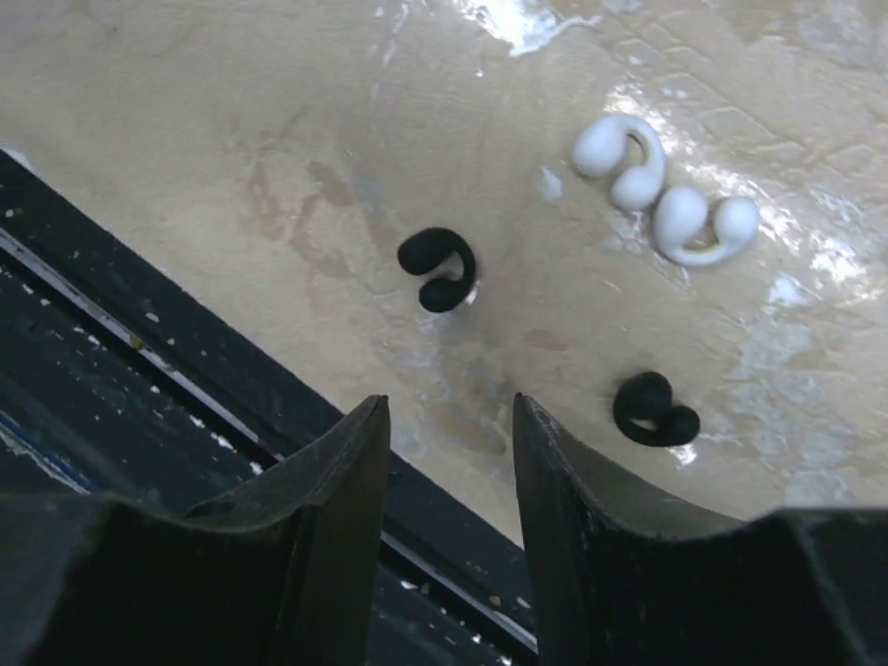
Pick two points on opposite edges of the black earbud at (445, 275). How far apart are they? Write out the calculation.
Actual size ≈ 2.6 cm
Edges: (422, 231), (459, 303)
Size in pixels = √((459 − 422)² + (303 − 231)²) = 81 px
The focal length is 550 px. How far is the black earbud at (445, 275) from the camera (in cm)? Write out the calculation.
Distance = focal length × actual size ÷ size in pixels = 550 × 2.6 ÷ 81 = 17.7 cm
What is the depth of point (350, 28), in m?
0.170
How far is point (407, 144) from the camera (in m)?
0.175
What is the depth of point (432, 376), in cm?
19.2
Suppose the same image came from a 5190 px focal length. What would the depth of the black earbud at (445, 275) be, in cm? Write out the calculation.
Distance = focal length × actual size ÷ size in pixels = 5190 × 2.6 ÷ 81 = 166.6 cm
